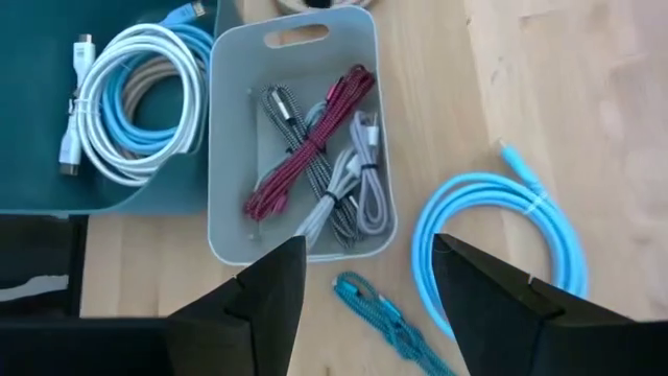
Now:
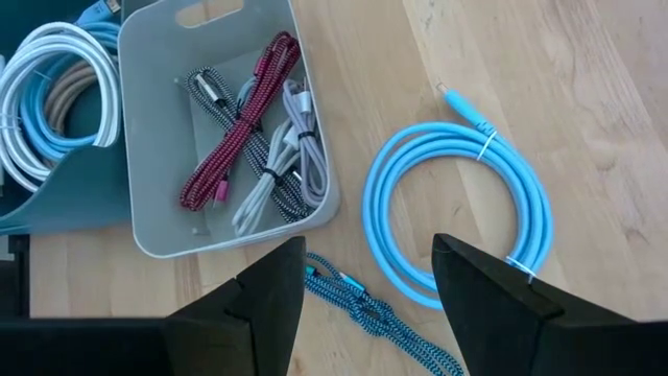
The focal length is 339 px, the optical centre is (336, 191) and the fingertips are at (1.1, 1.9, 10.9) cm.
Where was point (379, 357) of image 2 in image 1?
out of view
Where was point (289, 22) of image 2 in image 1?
[369, 57]
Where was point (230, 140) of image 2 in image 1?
[296, 158]
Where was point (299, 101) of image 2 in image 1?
[366, 134]
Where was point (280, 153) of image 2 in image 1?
[341, 178]
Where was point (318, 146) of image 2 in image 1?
[380, 179]
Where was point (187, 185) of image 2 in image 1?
[253, 194]
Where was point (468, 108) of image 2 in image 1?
[522, 165]
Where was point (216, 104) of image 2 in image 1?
[287, 122]
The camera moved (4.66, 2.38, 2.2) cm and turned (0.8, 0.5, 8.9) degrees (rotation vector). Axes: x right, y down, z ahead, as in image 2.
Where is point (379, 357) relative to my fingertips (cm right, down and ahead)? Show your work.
Same point in image 1: out of view, so can't triangulate
Estimated depth: about 25.4 cm
Right of the camera = (x - centre x) * depth / focal length = (379 - 336) * 25.4 / 339 = 3.2 cm
Down from the camera = (y - centre y) * depth / focal length = (357 - 191) * 25.4 / 339 = 12.4 cm
Offset = (right, down, depth) - fingertips = (3.2, 12.4, 25.4) - (1.1, 1.9, 10.9) = (2.1, 10.5, 14.5) cm
Between the fingers? no
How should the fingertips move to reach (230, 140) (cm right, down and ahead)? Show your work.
Same point in image 1: (296, 158)
Lens distortion: small
With the camera's turn undone = (296, 158) rotated by (-0.8, -0.5, -8.9) degrees = (289, 170)
Parallax in x = 289 - 230 = 59 px
Pixels from centre = 289 - 336 = -47 px
Depth = (focal length * move right - pixels from centre * move ahead) / parallax = (339 * 4.66 - (-47) * 2.2) / 59 = (1579.74 - (-103.4)) / 59 = 1683.14 / 59 = 28.5 cm
Right of the camera = (x - centre x) * depth / focal length = (230 - 336) * 28.5 / 339 = -8.9 cm
Down from the camera = (y - centre y) * depth / focal length = (140 - 191) * 28.5 / 339 = -4.3 cm
Offset = (right, down, depth) - fingertips = (-8.9, -4.3, 28.5) - (1.1, 1.9, 10.9) = (-10.0, -6.2, 17.6) cm
Between the fingers? no
